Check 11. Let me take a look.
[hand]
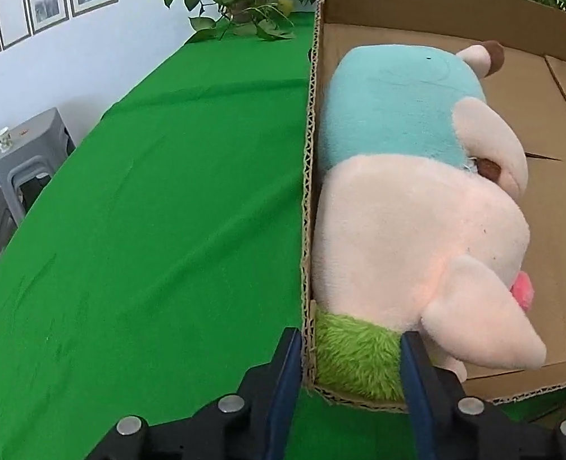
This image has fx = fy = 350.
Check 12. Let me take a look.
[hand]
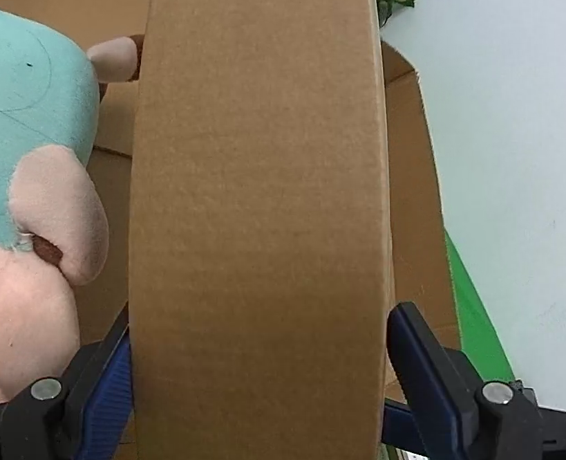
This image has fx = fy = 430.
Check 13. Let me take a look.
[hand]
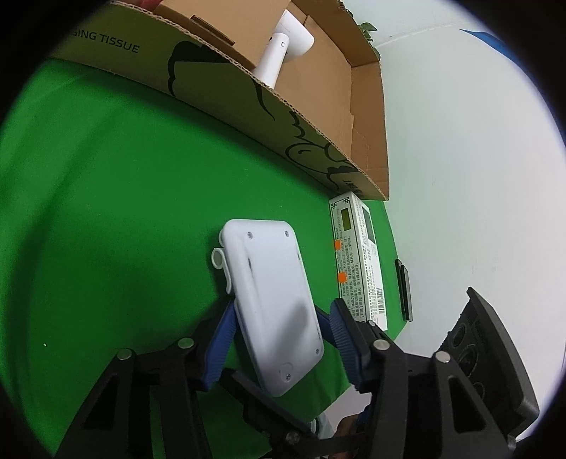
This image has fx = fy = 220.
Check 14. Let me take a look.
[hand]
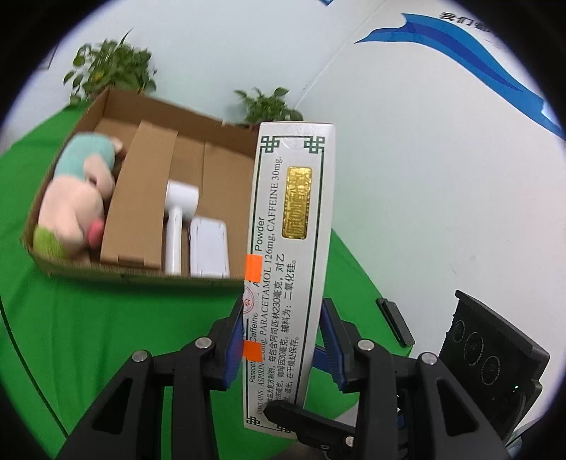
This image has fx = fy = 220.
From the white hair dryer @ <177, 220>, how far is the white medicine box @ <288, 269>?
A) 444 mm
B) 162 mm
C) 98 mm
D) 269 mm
D) 269 mm
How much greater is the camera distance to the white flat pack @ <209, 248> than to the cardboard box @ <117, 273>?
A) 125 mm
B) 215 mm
A) 125 mm
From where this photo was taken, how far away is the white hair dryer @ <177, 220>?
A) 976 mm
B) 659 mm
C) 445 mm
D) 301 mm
D) 301 mm
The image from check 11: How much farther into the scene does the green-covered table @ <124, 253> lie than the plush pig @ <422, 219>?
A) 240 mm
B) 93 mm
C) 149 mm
C) 149 mm
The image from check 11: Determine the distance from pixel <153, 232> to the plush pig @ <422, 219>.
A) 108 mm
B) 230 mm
B) 230 mm
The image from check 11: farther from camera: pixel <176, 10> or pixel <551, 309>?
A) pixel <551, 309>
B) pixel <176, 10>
B) pixel <176, 10>
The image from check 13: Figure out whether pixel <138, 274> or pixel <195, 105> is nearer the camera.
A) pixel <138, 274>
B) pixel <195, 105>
A) pixel <138, 274>
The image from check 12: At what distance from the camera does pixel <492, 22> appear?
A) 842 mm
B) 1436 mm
A) 842 mm
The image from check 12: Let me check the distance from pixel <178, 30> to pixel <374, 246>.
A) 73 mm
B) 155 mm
A) 73 mm
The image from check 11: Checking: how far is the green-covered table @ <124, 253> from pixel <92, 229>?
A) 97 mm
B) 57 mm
B) 57 mm
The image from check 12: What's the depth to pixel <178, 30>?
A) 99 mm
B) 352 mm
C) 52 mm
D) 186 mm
A) 99 mm
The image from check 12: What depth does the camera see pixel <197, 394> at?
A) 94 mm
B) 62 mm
A) 94 mm
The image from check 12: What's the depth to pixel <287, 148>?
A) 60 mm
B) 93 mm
B) 93 mm
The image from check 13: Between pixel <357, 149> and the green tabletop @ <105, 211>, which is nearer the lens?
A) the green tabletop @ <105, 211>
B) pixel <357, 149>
A) the green tabletop @ <105, 211>
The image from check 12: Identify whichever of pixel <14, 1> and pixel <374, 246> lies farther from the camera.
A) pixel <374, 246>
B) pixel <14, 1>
B) pixel <14, 1>
